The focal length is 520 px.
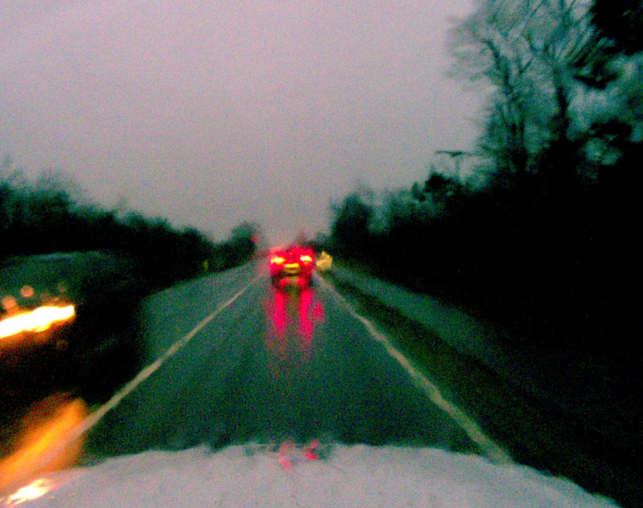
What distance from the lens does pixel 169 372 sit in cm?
663

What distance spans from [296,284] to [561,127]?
73.0ft

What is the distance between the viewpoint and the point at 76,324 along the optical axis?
719 cm

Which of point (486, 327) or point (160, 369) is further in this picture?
point (486, 327)

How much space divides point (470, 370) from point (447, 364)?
0.37 m

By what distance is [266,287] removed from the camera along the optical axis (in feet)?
70.2

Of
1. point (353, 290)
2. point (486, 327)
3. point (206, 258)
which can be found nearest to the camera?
point (486, 327)

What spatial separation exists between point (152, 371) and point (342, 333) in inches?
146

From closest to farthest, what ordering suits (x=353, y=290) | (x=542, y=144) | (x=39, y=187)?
(x=353, y=290) < (x=542, y=144) < (x=39, y=187)

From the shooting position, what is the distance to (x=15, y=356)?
700 centimetres

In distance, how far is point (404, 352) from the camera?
7.52 meters

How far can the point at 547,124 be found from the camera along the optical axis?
103 ft

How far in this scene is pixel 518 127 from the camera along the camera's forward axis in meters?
40.7

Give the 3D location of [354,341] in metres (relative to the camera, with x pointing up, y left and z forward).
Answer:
(-1.42, -0.53, 8.64)

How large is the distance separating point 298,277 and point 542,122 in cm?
1916

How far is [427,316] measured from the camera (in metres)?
12.5

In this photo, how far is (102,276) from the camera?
925 centimetres

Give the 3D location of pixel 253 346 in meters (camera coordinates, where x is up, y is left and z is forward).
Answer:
(-1.45, 1.08, 8.22)

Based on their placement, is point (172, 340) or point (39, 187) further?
point (39, 187)

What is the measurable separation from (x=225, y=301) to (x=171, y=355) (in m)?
6.87

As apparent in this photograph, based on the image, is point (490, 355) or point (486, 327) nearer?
point (490, 355)

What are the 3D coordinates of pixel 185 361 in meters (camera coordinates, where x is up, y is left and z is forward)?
(-1.47, 1.88, 7.13)

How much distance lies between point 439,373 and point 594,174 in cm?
3071
